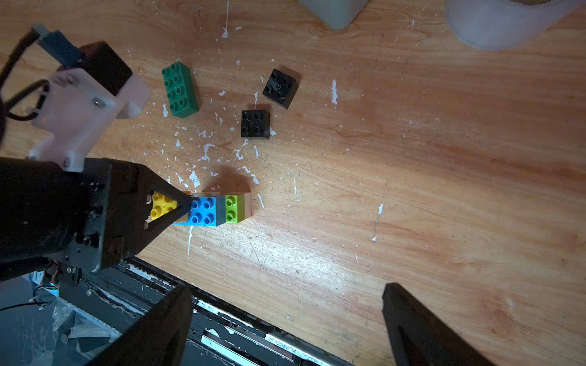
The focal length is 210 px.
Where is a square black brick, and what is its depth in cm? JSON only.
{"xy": [255, 122], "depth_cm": 25.9}
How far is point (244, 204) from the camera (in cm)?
26.3
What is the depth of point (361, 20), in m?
0.239
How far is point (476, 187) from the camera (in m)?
0.212
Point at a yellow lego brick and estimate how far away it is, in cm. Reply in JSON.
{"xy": [163, 205], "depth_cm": 21.2}
